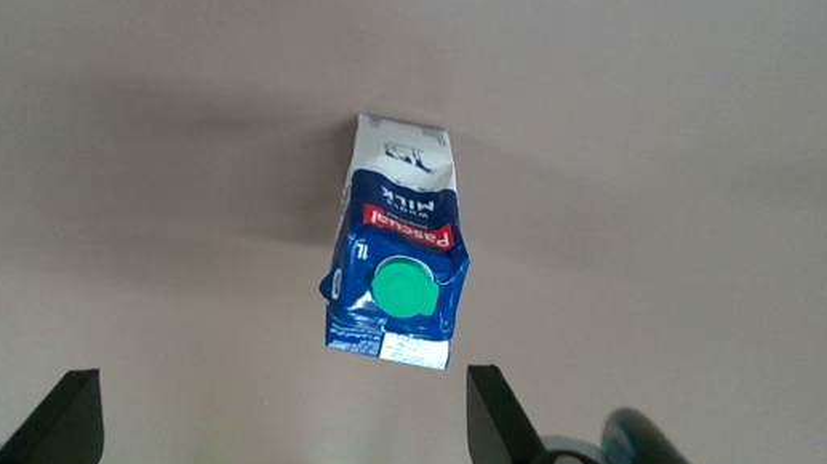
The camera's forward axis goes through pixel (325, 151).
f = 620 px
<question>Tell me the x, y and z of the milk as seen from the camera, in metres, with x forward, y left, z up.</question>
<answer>(0.340, -0.039, -0.055)</answer>
